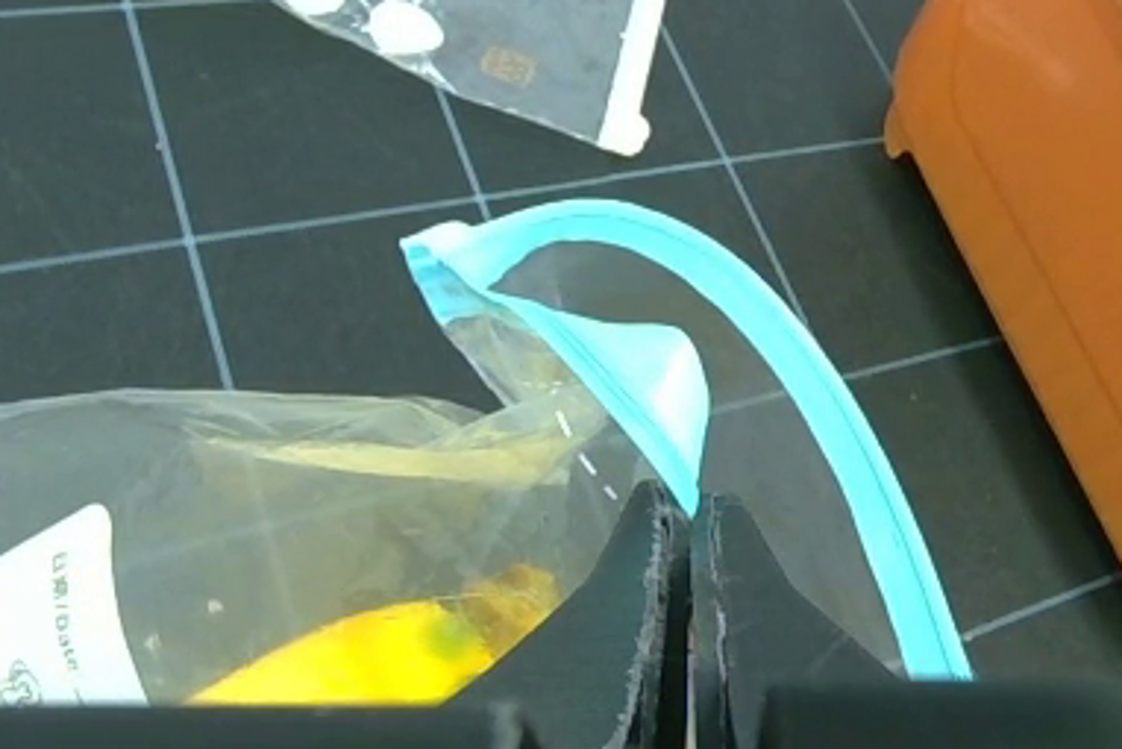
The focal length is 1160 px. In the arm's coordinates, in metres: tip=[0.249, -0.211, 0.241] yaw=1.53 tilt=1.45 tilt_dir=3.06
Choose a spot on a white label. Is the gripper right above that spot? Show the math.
White label: pixel (45, 641)
Spot straight below the gripper: (690, 523)
Offset right in the image ~ -0.119 m
Offset up in the image ~ 0.046 m (measured in the arm's xy plane; from this camera angle, the point appears below the landing spot)
Image right, in the arm's axes = (cos(yaw), sin(yaw)) = (cos(1.53), sin(1.53)) = (0.041, 0.999)
Image up, in the arm's axes = (-sin(yaw), cos(yaw)) = (-0.999, 0.041)
Move = offset right * image right + offset up * image up = -0.119 * (0.041, 0.999) + 0.046 * (-0.999, 0.041) = (-0.051, -0.117) m
New position = tip + move = (0.249, -0.211) + (-0.051, -0.117) = (0.198, -0.328) m
Length of the move = sqrt((-0.051)**2 + (-0.117)**2) = 0.128 m
Lined up (within 0.02 m)? 0.128 >= 0.02, so no
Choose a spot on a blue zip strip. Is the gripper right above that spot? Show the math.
Blue zip strip: pixel (456, 257)
Spot straight below the gripper: (690, 523)
Offset right in the image ~ -0.032 m
Offset up in the image ~ 0.066 m
Image right, in the arm's axes = (cos(yaw), sin(yaw)) = (cos(1.53), sin(1.53)) = (0.041, 0.999)
Image up, in the arm's axes = (-sin(yaw), cos(yaw)) = (-0.999, 0.041)
Move = offset right * image right + offset up * image up = -0.032 * (0.041, 0.999) + 0.066 * (-0.999, 0.041) = (-0.067, -0.029) m
New position = tip + move = (0.249, -0.211) + (-0.067, -0.029) = (0.182, -0.240) m
Length of the move = sqrt((-0.067)**2 + (-0.029)**2) = 0.073 m
Lined up (within 0.02 m)? 0.073 >= 0.02, so no
